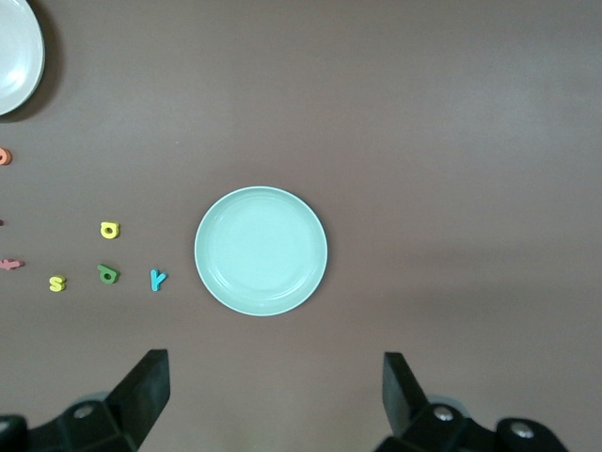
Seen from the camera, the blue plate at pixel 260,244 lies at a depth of 0.564 meters.
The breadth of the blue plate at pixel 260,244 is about 0.198 meters.
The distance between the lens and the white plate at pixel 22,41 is 0.514 meters.
